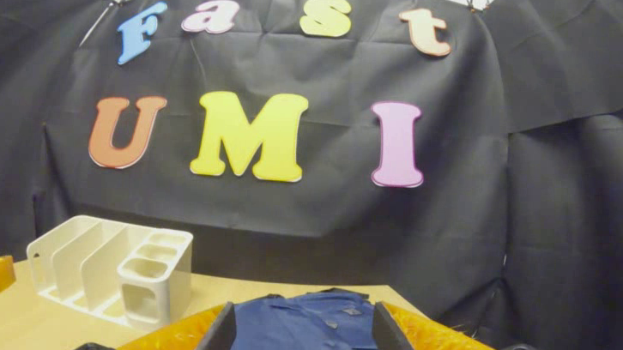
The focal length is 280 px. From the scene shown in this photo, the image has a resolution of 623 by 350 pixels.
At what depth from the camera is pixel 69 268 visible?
0.40m

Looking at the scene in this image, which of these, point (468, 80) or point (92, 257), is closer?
point (92, 257)

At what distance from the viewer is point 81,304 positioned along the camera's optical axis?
0.38m

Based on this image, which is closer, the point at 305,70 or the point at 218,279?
the point at 218,279

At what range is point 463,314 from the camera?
77.5 cm

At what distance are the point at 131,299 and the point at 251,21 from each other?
3.511 ft

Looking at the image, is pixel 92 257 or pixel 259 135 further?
pixel 259 135

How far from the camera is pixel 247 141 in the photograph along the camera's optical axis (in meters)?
0.84

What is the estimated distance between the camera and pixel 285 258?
80.3 cm

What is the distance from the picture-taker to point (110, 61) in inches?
33.89

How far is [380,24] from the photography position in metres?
0.93

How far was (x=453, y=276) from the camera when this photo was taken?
0.79 metres

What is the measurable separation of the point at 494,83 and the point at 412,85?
32.7 centimetres

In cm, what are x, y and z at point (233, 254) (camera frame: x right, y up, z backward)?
(-23.4, -26.6, -79.6)

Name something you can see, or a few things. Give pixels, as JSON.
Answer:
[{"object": "schoolbag", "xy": [307, 344]}]

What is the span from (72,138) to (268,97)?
797 mm

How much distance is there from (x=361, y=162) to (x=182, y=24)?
943 mm

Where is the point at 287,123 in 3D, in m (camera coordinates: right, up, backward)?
(-0.070, 0.182, -0.848)
